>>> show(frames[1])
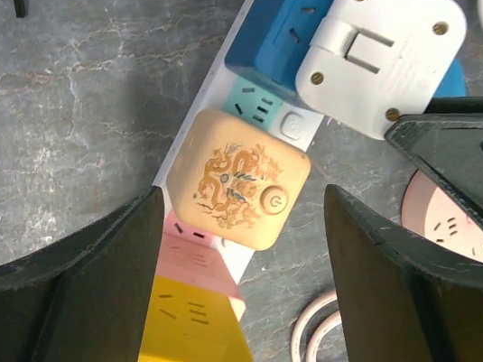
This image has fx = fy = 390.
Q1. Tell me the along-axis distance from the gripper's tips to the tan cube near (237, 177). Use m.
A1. 0.027

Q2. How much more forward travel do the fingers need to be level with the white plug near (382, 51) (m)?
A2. 0.054

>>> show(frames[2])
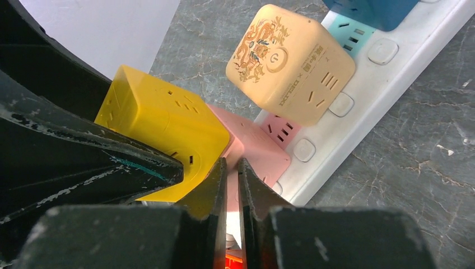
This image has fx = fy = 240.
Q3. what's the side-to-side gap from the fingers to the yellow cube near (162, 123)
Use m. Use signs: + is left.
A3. +0.035

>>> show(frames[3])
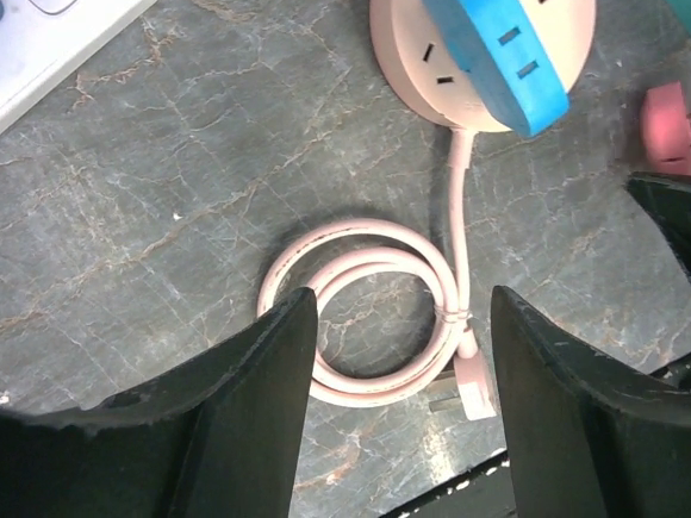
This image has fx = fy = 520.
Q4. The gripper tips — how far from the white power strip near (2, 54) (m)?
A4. 0.148

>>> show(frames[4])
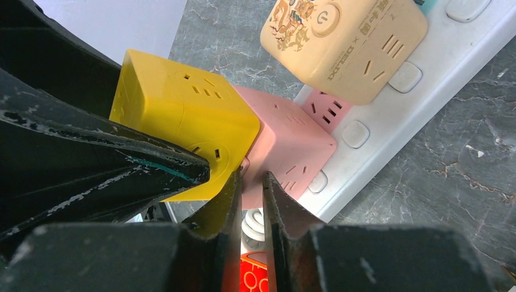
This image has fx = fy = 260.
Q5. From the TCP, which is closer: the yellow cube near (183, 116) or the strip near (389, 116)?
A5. yellow cube

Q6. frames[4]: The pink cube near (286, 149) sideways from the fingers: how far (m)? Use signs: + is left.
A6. -0.018

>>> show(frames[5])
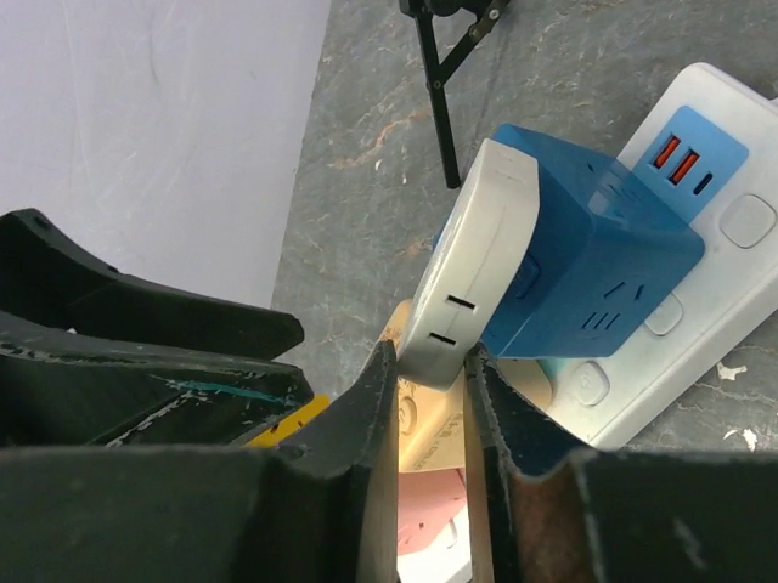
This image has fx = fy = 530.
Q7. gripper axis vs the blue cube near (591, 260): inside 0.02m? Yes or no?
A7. No

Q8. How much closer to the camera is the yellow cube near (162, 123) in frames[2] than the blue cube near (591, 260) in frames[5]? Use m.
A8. 0.032

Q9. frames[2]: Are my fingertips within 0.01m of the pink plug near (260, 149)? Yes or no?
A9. No

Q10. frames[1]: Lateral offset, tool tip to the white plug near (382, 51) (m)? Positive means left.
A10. -0.059

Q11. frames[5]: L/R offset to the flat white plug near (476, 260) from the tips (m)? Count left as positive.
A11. -0.010

